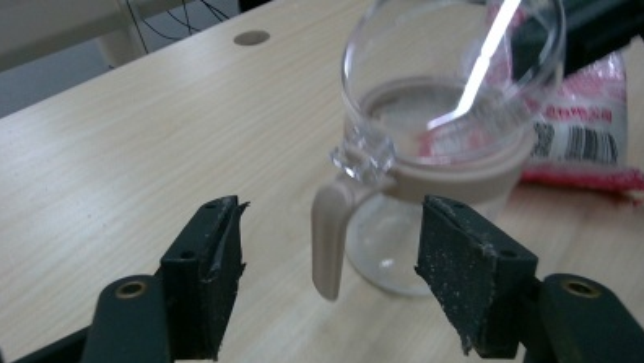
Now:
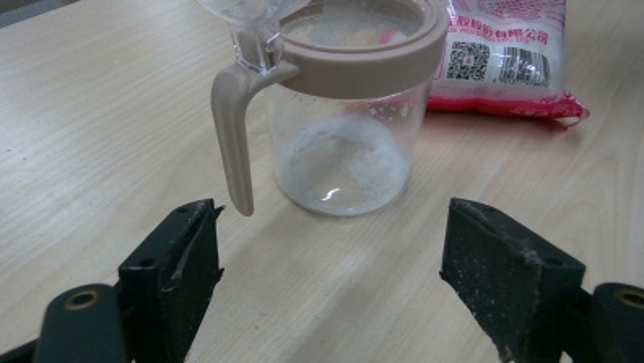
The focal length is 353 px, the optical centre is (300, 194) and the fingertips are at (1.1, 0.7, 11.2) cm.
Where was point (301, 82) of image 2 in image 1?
[398, 191]
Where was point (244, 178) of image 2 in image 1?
[336, 269]
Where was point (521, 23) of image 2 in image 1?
[584, 101]
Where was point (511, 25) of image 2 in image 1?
[573, 103]
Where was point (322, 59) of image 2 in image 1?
[420, 176]
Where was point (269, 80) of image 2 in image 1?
[371, 193]
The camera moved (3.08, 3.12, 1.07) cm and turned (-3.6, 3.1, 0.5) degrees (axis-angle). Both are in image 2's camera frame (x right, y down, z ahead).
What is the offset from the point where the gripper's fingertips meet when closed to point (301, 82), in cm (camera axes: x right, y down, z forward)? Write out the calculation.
Match in image 1: (398, 191)
Lens distortion: small
Corrected for the turn = (398, 191) rotated by (3.6, -3.1, -0.5) degrees = (378, 168)
Shift in y = 168 - 82 = 86 px
Pixels from centre = 168 - 194 = -26 px
Depth = (focal length * move down - pixels from centre * move ahead) / shift = (353 * 3.12 - (-26) * 1.07) / 86 = (1101.36 - (-27.82)) / 86 = 1129.18 / 86 = 13.1 cm
Right of the camera = (x - centre x) * depth / focal length = (301 - 300) * 13.1 / 353 = 0.0 cm
Down from the camera = (y - centre y) * depth / focal length = (82 - 194) * 13.1 / 353 = -4.2 cm
Offset = (right, down, depth) - fingertips = (0.0, -4.2, 13.1) - (1.1, 0.7, 11.2) = (-1.1, -4.9, 1.9) cm
Between the fingers? no
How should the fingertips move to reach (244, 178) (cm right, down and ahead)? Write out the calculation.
Match in image 1: (336, 269)
Lens distortion: small
Corrected for the turn = (336, 269) rotated by (3.6, -3.1, -0.5) degrees = (317, 246)
Shift in x = 317 - 244 = 73 px
Pixels from centre = 317 - 300 = 17 px
Depth = (focal length * move right - pixels from centre * move ahead) / shift = (353 * 3.08 - 17 * 1.07) / 73 = (1087.24 - 18.19) / 73 = 1069.05 / 73 = 14.6 cm
Right of the camera = (x - centre x) * depth / focal length = (244 - 300) * 14.6 / 353 = -2.3 cm
Down from the camera = (y - centre y) * depth / focal length = (178 - 194) * 14.6 / 353 = -0.7 cm
Offset = (right, down, depth) - fingertips = (-2.3, -0.7, 14.6) - (1.1, 0.7, 11.2) = (-3.4, -1.4, 3.4) cm
Between the fingers? no
